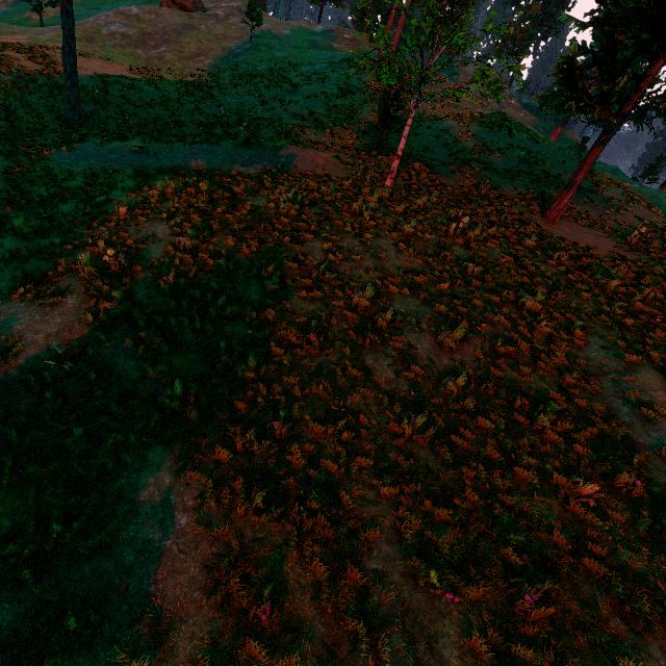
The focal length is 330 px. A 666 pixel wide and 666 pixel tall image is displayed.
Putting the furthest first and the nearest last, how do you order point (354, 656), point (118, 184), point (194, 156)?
point (194, 156), point (118, 184), point (354, 656)

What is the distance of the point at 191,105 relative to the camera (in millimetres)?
23031

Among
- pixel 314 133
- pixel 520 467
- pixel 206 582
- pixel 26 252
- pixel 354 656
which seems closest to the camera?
pixel 354 656

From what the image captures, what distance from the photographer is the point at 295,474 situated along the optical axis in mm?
5391

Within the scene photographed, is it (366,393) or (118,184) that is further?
(118,184)

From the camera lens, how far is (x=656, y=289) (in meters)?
10.9

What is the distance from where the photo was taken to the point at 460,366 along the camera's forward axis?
7086 mm

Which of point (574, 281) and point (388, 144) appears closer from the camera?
point (574, 281)

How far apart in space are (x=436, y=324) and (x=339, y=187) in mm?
8883

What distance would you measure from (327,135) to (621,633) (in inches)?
883

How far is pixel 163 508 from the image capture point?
4938 mm

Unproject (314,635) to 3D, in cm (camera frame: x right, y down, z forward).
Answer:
(-23, 380, 418)

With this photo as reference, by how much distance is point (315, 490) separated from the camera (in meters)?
5.21

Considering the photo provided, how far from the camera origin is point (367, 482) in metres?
5.39

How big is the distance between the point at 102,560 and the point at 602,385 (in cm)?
974

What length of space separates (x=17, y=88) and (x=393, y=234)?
23647 millimetres

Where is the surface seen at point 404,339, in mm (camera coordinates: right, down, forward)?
(1591, 151, 7434)

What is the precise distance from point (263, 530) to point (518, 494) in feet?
13.1

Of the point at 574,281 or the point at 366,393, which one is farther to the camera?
the point at 574,281

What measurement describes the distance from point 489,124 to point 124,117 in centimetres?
2423

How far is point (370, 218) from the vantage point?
10.8 meters

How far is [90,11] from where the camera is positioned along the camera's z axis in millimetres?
47625

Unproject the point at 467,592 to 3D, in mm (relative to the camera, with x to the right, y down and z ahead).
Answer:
(1714, 3301, 4234)
